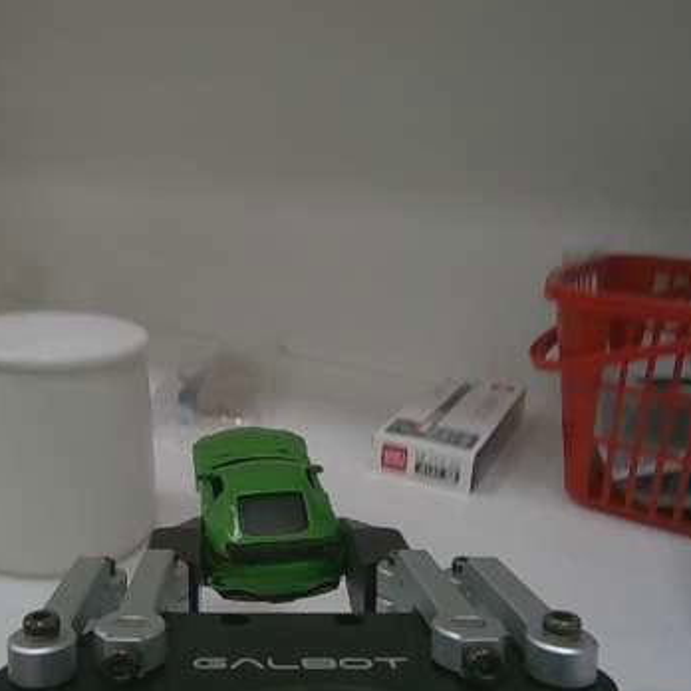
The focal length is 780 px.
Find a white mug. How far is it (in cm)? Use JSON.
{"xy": [48, 396], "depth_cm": 30.2}
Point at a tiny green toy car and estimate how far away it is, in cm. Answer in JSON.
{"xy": [269, 521], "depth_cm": 20.1}
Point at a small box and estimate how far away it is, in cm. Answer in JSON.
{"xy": [445, 439], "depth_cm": 42.6}
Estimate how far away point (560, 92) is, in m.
0.504
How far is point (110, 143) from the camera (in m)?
0.732
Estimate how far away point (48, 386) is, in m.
0.301
